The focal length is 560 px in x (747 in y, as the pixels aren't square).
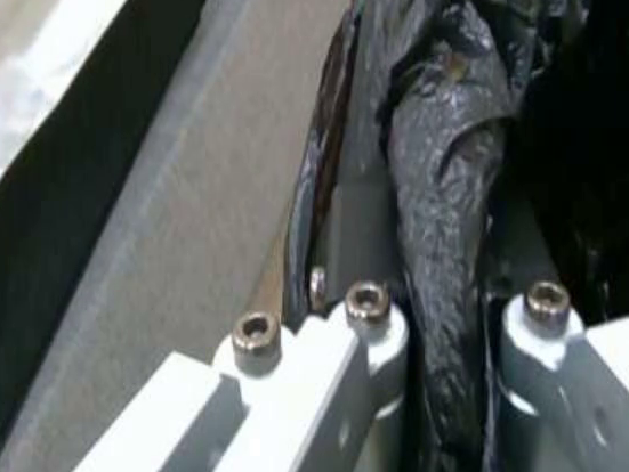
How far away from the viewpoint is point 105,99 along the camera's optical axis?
421 millimetres

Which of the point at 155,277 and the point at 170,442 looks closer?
the point at 170,442

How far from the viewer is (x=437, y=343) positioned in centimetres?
9.4

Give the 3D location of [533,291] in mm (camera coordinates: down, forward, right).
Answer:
(7, 92, 37)

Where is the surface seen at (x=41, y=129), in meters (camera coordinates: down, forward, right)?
(-0.052, 0.372, -0.173)

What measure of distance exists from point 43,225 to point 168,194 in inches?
4.03

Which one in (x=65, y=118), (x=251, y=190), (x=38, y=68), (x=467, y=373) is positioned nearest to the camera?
(x=467, y=373)

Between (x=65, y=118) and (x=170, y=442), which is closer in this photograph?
(x=170, y=442)

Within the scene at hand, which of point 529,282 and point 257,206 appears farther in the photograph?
point 257,206

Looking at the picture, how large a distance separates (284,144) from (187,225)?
0.522ft

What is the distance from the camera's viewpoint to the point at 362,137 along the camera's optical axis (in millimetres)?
119

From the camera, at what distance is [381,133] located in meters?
0.12

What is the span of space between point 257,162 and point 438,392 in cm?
48.7

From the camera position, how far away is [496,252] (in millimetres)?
102

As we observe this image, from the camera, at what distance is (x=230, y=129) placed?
1.722 feet

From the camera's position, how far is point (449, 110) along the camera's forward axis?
10.5 cm

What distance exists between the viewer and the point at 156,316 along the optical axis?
0.47 metres

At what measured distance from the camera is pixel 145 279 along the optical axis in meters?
0.45

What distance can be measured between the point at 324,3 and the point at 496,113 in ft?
1.96

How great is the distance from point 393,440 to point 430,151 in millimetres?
40

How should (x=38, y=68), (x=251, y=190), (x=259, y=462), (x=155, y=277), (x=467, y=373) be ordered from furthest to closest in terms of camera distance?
(x=251, y=190) → (x=155, y=277) → (x=38, y=68) → (x=467, y=373) → (x=259, y=462)

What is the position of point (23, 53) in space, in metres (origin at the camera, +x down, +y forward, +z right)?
(-0.072, 0.300, -0.150)

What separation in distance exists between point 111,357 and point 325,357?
0.38 meters
